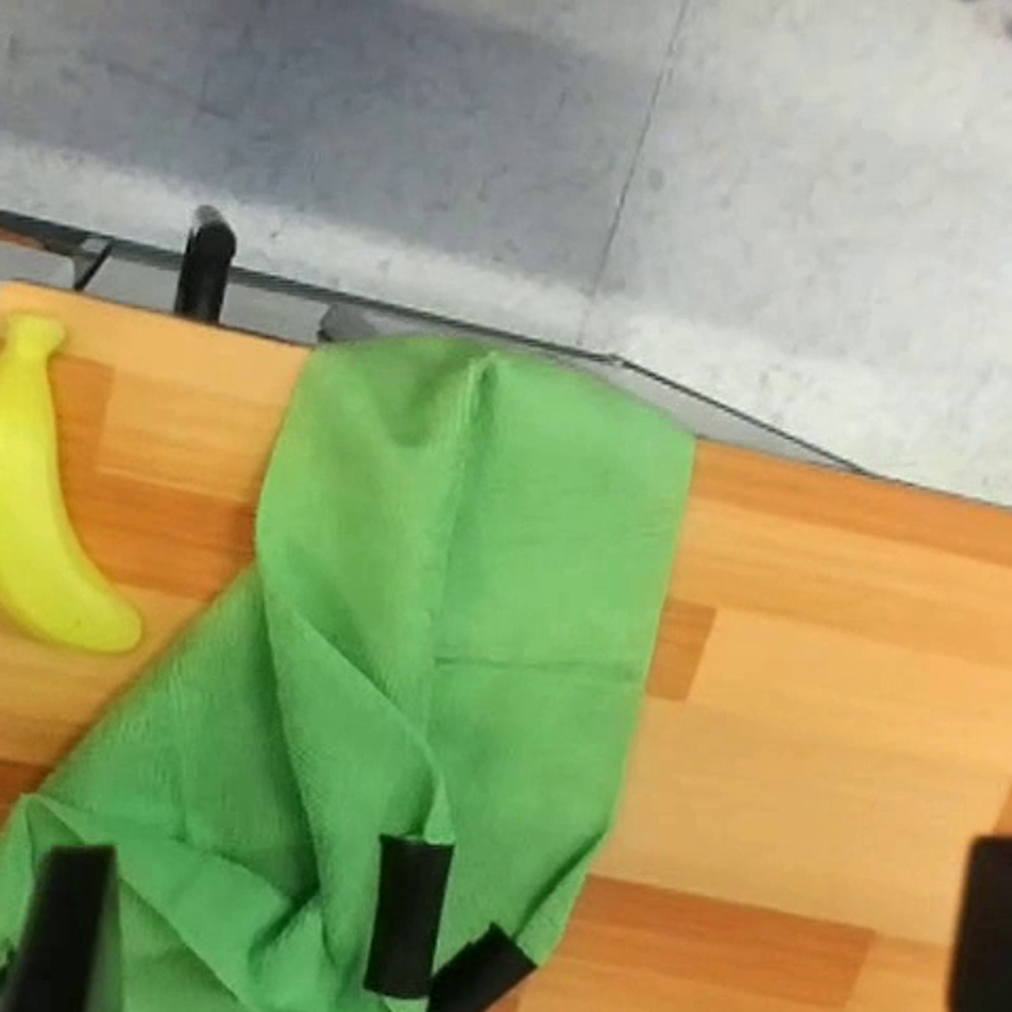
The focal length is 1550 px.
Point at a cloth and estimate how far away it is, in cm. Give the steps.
Location: (478, 539)
Endpoints: (179, 642), (580, 890)
Span in pixels = sqrt((580 - 179)^2 + (890 - 642)^2) = 471 px
Physical span: about 13.9 cm
Distance = focal length * physical span / span in pixels = 1550 * 13.9 / 471 = 45.7 cm
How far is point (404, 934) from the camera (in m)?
0.433
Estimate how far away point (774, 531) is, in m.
0.438
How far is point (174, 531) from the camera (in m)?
0.433
